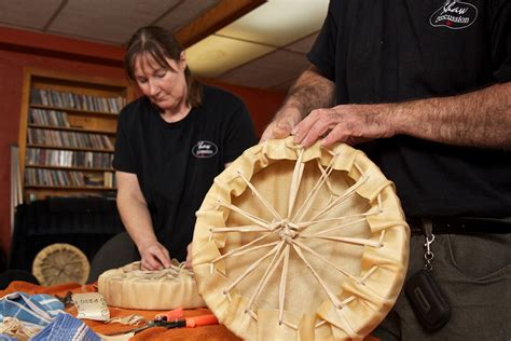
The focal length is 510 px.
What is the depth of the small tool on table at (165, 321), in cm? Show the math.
Edge pixels: (122, 332), (218, 322)
Physical size ≈ 18.5 cm
Apparent size = √((218 - 122)² + (332 - 322)²) = 97 px
Depth = focal length × physical size / apparent size = 510 × 18.5 / 97 = 97.3 cm
